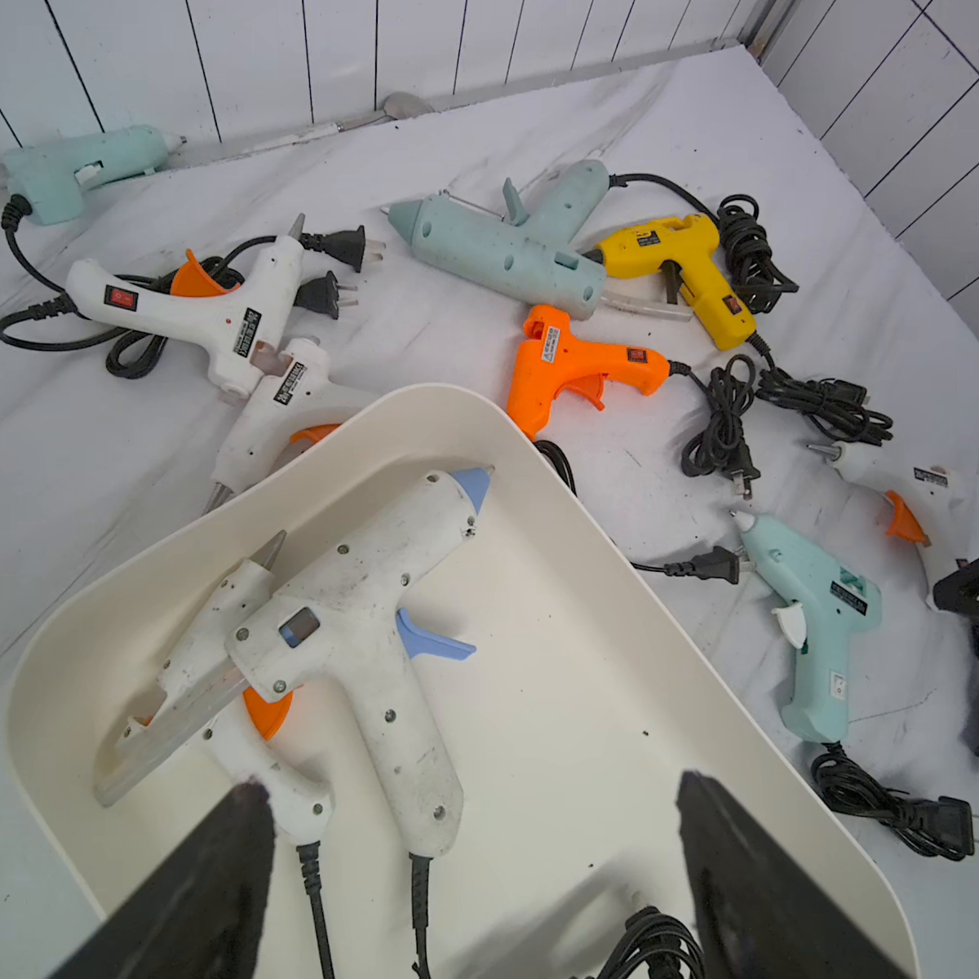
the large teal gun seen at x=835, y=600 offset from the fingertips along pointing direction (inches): 9
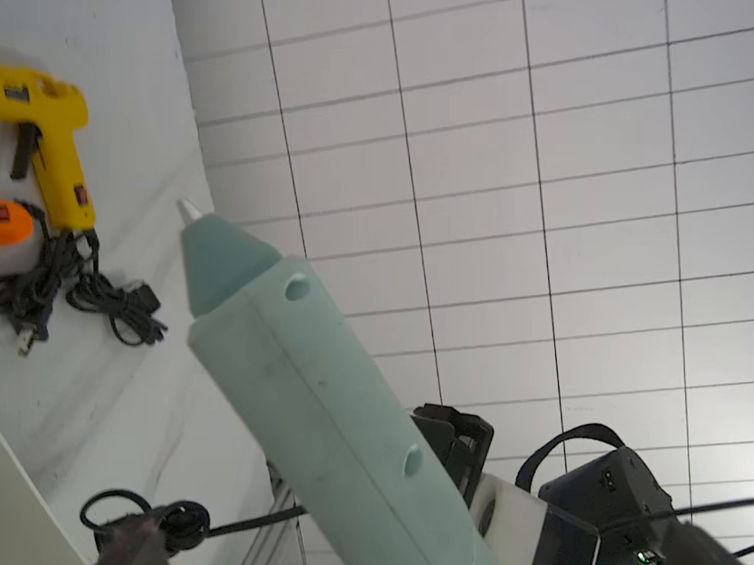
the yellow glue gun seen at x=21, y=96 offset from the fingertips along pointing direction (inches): 12
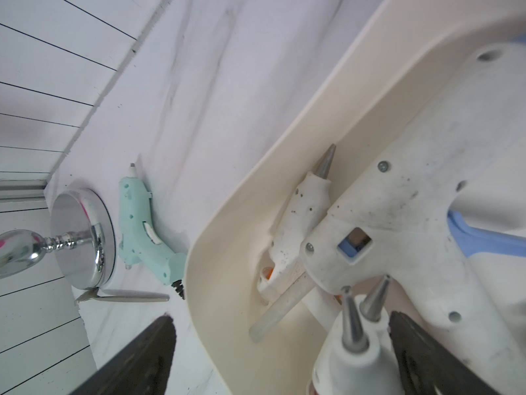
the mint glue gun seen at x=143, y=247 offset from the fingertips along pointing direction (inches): 5
